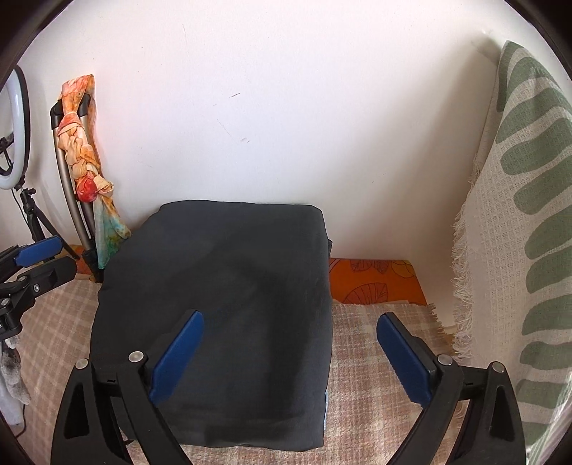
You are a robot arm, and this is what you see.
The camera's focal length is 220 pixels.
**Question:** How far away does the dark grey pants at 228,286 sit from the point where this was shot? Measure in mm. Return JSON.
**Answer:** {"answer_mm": 202}

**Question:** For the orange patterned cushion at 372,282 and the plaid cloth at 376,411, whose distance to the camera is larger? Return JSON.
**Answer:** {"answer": "orange patterned cushion"}

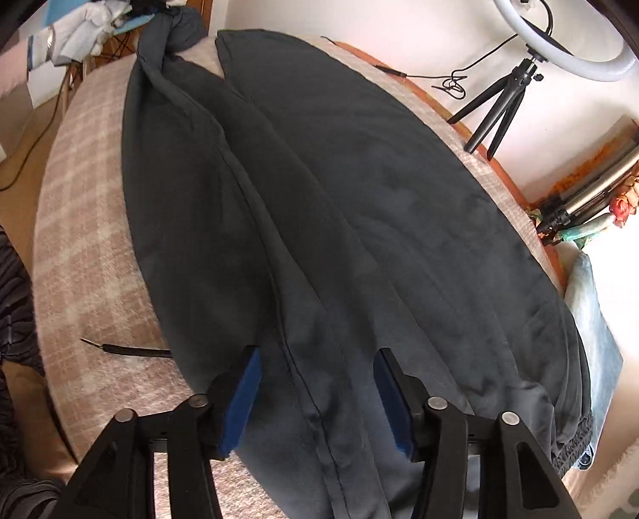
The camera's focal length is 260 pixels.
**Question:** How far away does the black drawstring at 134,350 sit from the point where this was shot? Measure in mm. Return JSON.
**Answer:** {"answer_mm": 114}

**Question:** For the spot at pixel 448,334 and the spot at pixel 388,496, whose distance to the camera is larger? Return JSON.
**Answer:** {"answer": "spot at pixel 448,334"}

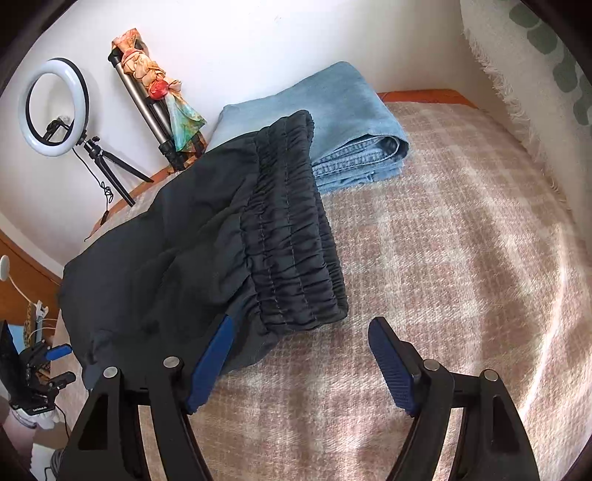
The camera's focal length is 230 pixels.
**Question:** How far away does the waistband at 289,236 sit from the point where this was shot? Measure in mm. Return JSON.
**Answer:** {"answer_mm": 117}

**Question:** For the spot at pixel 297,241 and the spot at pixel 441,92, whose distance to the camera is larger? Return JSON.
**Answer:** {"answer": "spot at pixel 441,92"}

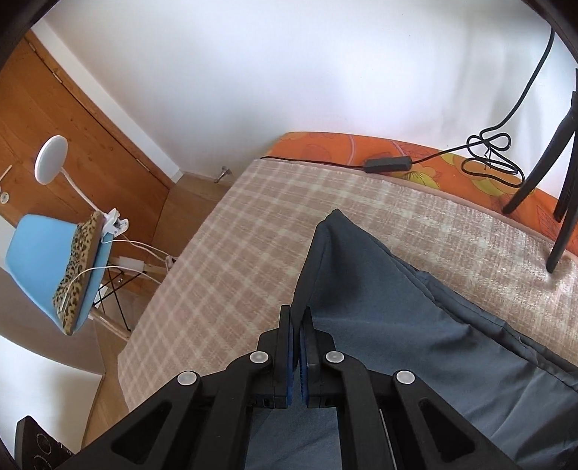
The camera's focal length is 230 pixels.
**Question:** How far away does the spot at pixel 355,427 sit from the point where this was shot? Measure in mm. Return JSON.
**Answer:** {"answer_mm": 41}

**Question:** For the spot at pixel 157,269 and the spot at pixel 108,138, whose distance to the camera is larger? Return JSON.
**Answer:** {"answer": "spot at pixel 108,138"}

